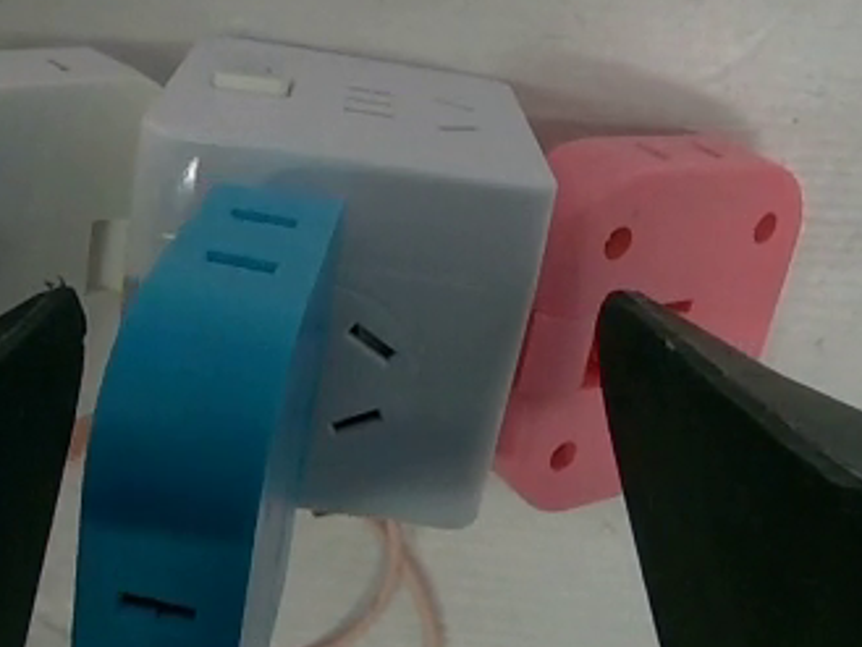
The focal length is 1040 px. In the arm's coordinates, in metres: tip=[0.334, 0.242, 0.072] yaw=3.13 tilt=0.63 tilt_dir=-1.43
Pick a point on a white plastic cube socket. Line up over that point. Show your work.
White plastic cube socket: pixel (428, 153)
Spot straight below the gripper: (338, 318)
Gap right in the picture ≈ 0.013 m
Gap up in the picture ≈ 0.025 m
Picture right, in the arm's axes = (cos(yaw), sin(yaw)) = (cos(3.13), sin(3.13)) = (-1.000, 0.012)
Picture up, in the arm's axes = (-sin(yaw), cos(yaw)) = (-0.012, -1.000)
Move = gap right · picture right + gap up · picture up = 0.013 · (-1.000, 0.012) + 0.025 · (-0.012, -1.000) = (-0.013, -0.025) m
Goal = tip + move = (0.334, 0.242) + (-0.013, -0.025) = (0.321, 0.217) m
Distance to move = √((-0.013)² + (-0.025)²) = 0.028 m
Lined up already (within 0.02 m)? 0.028 ≥ 0.02, so no
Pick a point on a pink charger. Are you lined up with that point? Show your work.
Pink charger: pixel (679, 218)
Spot straight below the gripper: (338, 318)
Gap right in the picture ≈ 0.052 m
Gap up in the picture ≈ 0.010 m
Picture right, in the arm's axes = (cos(yaw), sin(yaw)) = (cos(3.13), sin(3.13)) = (-1.000, 0.012)
Picture up, in the arm's axes = (-sin(yaw), cos(yaw)) = (-0.012, -1.000)
Move = gap right · picture right + gap up · picture up = 0.052 · (-1.000, 0.012) + 0.010 · (-0.012, -1.000) = (-0.052, -0.009) m
Goal = tip + move = (0.334, 0.242) + (-0.052, -0.009) = (0.282, 0.233) m
Distance to move = √((-0.052)² + (-0.009)²) = 0.053 m
Lined up (within 0.02 m)? 0.053 ≥ 0.02, so no
